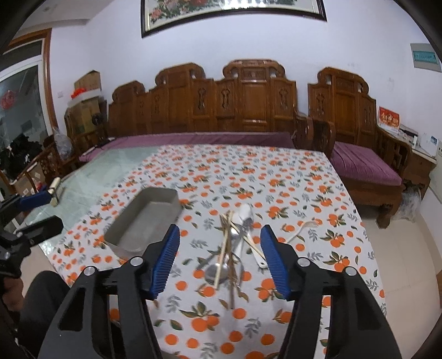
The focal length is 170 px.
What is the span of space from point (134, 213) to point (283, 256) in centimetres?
42.7

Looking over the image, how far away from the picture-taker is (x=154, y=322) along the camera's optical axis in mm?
201

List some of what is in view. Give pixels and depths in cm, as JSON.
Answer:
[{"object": "carved wooden sofa", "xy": [248, 110], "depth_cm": 128.4}, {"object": "grey metal tray", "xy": [143, 221], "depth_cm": 41.0}, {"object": "white fork", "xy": [301, 229], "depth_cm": 35.4}]

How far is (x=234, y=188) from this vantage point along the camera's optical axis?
50.7 cm

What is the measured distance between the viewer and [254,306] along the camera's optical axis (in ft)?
0.740

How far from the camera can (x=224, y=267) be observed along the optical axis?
0.294m

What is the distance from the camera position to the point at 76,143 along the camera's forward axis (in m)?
1.363

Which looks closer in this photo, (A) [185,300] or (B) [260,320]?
(B) [260,320]

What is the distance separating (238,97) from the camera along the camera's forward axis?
50.08 inches

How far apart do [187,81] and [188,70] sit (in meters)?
0.106

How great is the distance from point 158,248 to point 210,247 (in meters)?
0.271

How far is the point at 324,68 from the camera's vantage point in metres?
0.939

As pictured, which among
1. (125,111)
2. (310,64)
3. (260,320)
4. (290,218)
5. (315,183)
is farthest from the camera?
(125,111)

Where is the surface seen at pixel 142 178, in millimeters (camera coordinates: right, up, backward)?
(-297, 30, -604)

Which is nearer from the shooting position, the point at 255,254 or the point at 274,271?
the point at 274,271

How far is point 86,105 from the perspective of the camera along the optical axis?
1402 mm

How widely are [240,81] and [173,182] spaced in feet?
3.710

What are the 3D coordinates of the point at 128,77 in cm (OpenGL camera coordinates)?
(-104.5, 124.9, -144.7)
